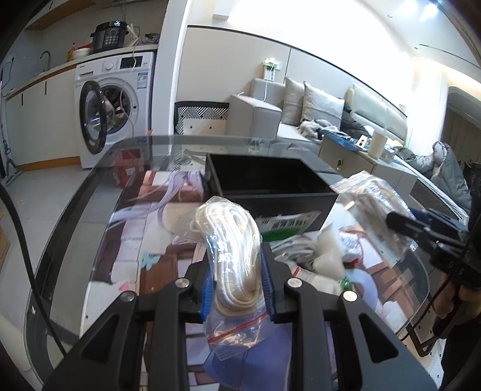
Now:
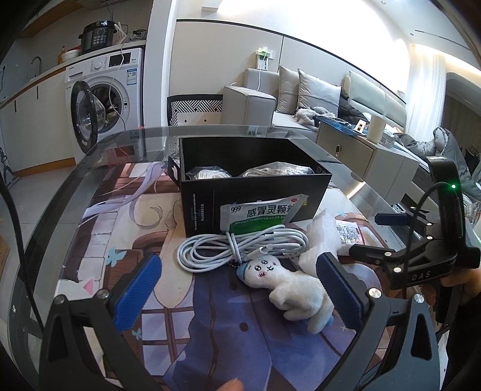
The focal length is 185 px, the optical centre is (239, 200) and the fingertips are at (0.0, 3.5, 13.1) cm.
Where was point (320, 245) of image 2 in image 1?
[330, 252]
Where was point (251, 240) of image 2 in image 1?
[275, 247]
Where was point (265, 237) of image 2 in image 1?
[286, 245]
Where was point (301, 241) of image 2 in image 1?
[315, 248]
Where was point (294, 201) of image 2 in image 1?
[309, 216]
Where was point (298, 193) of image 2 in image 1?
[312, 210]
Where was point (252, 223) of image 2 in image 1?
[275, 234]
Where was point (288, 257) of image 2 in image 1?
[302, 261]
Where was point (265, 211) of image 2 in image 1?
[286, 224]
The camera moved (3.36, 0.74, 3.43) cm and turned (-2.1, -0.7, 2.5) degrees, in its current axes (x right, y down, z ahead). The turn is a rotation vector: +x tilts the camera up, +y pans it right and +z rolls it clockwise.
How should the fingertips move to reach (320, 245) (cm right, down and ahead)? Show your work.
Match in image 1: (330, 252)
Lens distortion: too large to triangulate
Estimated depth ~ 15.0 cm
Right of the camera ~ 7.2 cm
Down from the camera ~ 4.1 cm
Offset = (right, down, depth) - fingertips = (7.2, 4.1, 15.0) - (0.0, 3.5, 13.1) = (7.2, 0.6, 1.9) cm
Would the fingertips close on that exact spot? no
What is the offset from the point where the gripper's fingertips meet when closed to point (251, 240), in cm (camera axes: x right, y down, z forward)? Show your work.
Match in image 1: (275, 247)
Lens distortion: small
With the camera's turn undone = (275, 247) rotated by (2.1, 0.7, -2.5) degrees = (279, 238)
Disparity in x = 279 - 251 = 28 px
Pixels from centre = 279 - 239 = 40 px
Depth = (focal length * move right - pixels from centre * move ahead) / disparity = (185 * 3.36 - 40 * 3.43) / 28 = (621.6 - 137.2) / 28 = 484.4 / 28 = 17.3 cm
Right of the camera ~ 1.1 cm
Down from the camera ~ 3.9 cm
Offset = (right, down, depth) - fingertips = (1.1, 3.9, 17.3) - (0.0, 3.5, 13.1) = (1.1, 0.4, 4.2) cm
Would the fingertips close on that exact spot? no
